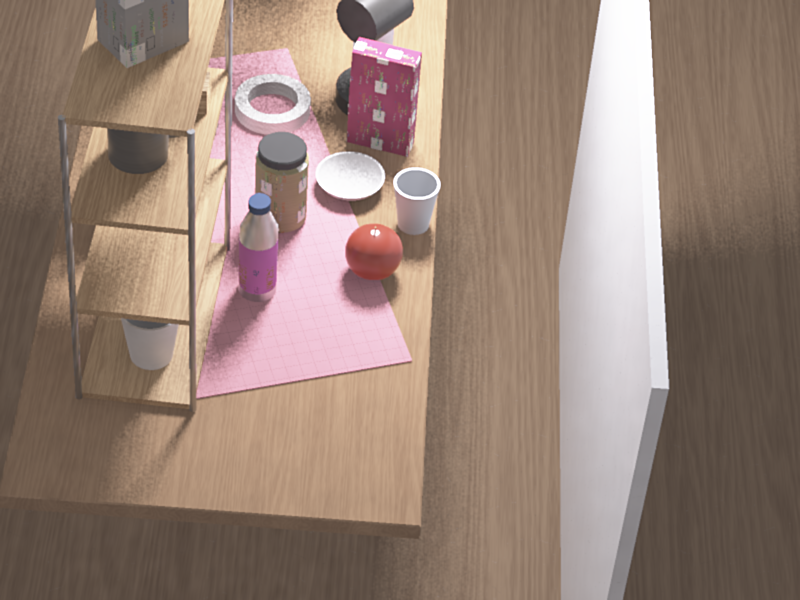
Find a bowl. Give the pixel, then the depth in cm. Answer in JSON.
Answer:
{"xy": [350, 175], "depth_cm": 324.7}

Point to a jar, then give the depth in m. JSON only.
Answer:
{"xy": [283, 178], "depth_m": 3.077}

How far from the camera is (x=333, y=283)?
309.4cm

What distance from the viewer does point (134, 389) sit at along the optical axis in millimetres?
2921

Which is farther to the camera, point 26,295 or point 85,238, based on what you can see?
point 26,295

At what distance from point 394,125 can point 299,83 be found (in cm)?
18.8

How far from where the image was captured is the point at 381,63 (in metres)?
3.18

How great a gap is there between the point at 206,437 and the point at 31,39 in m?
1.73

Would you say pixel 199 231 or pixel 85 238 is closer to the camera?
pixel 199 231

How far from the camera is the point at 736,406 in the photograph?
3822mm

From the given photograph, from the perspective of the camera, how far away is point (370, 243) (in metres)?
3.05

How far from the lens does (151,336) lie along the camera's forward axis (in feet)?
9.47

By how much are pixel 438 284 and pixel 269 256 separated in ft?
3.32

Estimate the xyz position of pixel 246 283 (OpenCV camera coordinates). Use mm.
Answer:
(-210, -23, 3040)

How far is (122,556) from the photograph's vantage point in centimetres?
351.5

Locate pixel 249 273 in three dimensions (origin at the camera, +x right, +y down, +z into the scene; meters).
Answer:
(-0.205, -0.036, 3.024)

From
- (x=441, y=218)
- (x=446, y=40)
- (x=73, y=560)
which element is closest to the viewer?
(x=73, y=560)

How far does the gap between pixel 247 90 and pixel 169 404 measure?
624 millimetres

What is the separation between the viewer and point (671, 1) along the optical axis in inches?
181.51
